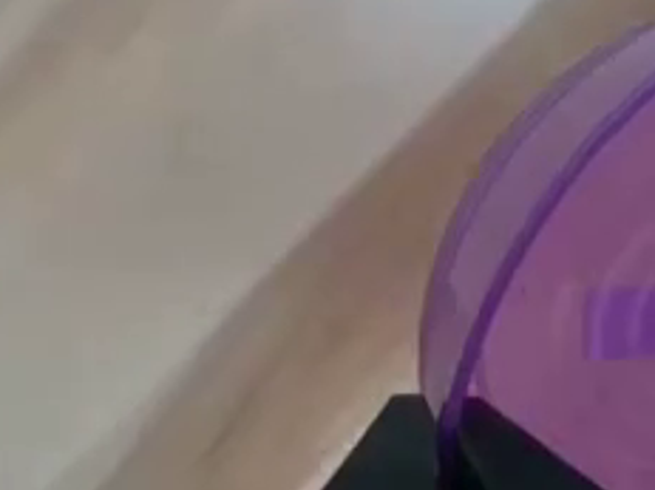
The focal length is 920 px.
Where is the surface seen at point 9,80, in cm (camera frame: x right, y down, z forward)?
(-6.8, -3.5, 20.1)

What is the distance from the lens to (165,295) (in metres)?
0.215

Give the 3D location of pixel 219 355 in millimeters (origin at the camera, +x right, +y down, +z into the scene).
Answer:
(-26, 27, 219)

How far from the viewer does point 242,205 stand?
21.4 cm

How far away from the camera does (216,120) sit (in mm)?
210

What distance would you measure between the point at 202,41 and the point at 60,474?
10.7 cm

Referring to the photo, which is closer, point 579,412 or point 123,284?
point 579,412

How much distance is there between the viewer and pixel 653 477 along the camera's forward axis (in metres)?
0.141

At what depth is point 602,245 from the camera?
132mm

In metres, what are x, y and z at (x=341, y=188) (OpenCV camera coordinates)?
(0.003, -0.013, 0.217)

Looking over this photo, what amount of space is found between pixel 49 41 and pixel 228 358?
0.082m

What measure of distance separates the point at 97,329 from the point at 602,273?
0.408ft

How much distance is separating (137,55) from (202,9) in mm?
17

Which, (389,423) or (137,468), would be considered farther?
(137,468)

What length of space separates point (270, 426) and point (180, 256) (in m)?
0.048

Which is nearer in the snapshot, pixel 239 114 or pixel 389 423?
pixel 389 423

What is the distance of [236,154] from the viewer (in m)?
0.212

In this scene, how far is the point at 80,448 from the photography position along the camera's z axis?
21.8 cm

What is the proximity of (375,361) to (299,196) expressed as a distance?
0.045 m

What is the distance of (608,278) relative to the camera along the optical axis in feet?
0.438

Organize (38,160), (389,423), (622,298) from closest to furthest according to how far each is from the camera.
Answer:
(389,423)
(622,298)
(38,160)

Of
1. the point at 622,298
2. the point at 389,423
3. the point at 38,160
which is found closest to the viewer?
the point at 389,423

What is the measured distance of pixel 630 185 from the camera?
0.130 meters
